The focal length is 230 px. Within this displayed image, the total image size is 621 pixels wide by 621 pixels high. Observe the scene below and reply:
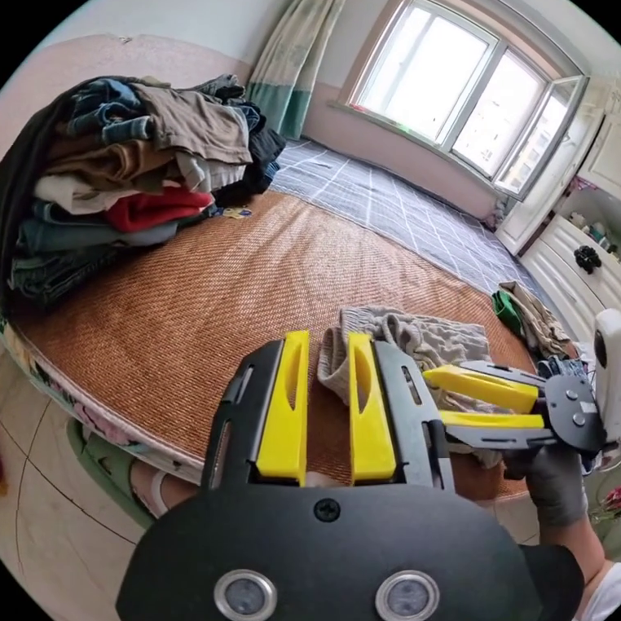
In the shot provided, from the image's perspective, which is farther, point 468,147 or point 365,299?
point 468,147

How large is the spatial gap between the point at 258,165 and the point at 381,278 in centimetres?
90.3

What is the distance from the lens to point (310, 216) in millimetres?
1467

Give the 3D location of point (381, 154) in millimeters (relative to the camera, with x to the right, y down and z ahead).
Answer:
(1386, -3266, 4017)

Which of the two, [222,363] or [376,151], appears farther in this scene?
[376,151]

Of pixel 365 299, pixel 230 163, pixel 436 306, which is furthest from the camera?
pixel 436 306

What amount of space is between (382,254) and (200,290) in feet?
3.713

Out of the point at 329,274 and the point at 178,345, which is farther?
the point at 329,274

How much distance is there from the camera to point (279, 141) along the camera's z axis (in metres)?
1.253

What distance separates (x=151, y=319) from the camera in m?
0.589

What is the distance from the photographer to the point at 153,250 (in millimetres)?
774

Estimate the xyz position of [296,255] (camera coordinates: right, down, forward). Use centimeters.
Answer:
(-7.0, -26.3, 108.6)

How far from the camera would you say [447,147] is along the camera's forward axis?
379.6 cm

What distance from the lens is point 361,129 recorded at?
3.783 meters

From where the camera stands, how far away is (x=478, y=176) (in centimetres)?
368.3

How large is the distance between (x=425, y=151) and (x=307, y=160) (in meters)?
2.786

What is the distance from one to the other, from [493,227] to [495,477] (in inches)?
217.59

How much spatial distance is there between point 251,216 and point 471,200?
516.9 centimetres

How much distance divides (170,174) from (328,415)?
87.0cm

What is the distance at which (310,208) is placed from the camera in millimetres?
1558

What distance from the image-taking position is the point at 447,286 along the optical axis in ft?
4.896

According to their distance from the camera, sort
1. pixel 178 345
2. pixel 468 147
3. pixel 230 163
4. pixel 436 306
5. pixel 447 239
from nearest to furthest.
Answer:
pixel 178 345 → pixel 230 163 → pixel 436 306 → pixel 447 239 → pixel 468 147

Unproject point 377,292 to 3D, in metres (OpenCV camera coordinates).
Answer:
(0.332, -0.095, 1.108)
